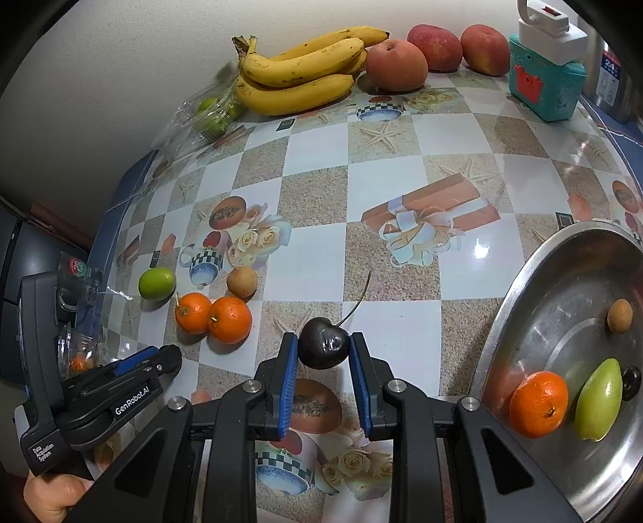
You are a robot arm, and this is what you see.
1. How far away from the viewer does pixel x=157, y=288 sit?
~8.6 inches
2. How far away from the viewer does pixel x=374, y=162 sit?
~7.7 inches
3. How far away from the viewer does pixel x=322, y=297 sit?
~7.0 inches
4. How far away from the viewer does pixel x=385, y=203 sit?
~7.1 inches
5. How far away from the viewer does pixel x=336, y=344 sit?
~4.6 inches
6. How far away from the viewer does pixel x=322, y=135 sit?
~9.0 inches
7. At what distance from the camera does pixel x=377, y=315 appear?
~6.2 inches
